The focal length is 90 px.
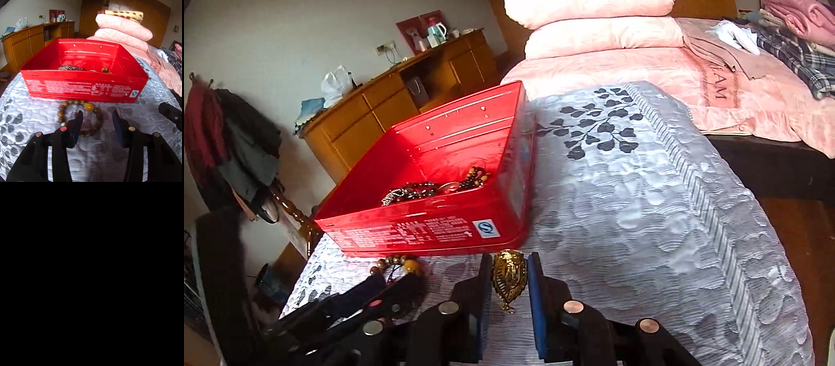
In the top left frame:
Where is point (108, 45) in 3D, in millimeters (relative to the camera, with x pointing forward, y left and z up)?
(289, -64, 174)

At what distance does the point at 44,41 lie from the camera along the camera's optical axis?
1421 millimetres

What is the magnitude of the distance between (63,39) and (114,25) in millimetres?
722

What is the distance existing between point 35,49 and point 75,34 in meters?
2.579

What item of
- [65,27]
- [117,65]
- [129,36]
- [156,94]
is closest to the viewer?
[156,94]

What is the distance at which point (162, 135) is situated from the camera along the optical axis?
0.366 ft

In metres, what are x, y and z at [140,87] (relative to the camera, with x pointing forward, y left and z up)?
(0.139, -0.090, 0.007)

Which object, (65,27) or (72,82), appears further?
(65,27)

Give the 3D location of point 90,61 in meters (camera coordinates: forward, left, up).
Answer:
(0.291, 0.002, 0.103)

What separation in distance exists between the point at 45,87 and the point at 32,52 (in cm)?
165.7

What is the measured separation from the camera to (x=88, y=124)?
133 millimetres

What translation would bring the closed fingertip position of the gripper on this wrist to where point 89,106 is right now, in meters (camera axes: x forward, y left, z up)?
(0.018, 0.013, 0.009)

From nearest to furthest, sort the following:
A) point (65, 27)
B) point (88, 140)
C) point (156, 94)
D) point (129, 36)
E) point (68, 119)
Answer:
point (88, 140) → point (68, 119) → point (156, 94) → point (129, 36) → point (65, 27)

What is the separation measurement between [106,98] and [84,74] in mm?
65

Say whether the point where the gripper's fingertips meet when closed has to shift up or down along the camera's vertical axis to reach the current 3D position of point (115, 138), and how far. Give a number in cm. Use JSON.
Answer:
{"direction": "down", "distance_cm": 4.0}

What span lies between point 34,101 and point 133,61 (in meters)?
0.246

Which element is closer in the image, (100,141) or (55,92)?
(100,141)

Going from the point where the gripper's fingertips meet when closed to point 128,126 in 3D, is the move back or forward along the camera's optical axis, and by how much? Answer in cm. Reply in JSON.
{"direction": "back", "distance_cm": 5.2}

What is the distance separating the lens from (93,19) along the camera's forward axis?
277.4 centimetres

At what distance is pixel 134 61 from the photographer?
0.181 m

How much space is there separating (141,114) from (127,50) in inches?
29.26

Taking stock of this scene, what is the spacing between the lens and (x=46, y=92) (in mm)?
149

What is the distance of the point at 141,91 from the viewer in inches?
5.75

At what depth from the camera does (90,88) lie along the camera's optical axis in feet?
0.465

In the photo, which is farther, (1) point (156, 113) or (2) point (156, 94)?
(2) point (156, 94)

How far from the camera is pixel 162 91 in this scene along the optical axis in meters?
0.215

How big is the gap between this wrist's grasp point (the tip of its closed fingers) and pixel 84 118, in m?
0.026
